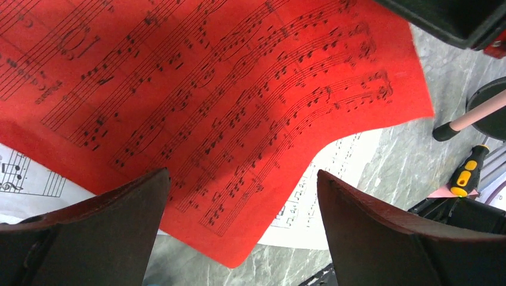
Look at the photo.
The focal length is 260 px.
The distance from the gripper fingertips to the white page @ <296, 230> is what? No need to be exact. 111 mm
The red page @ <209, 89> is on the left or the right of the end effector? left
how far the yellow-black screwdriver from gripper fingers
No need to be exact. 415 mm
After a 80 mm push forward along its pointing axis, is the end effector still shy of the red page @ <209, 89>? Answer yes or no. no
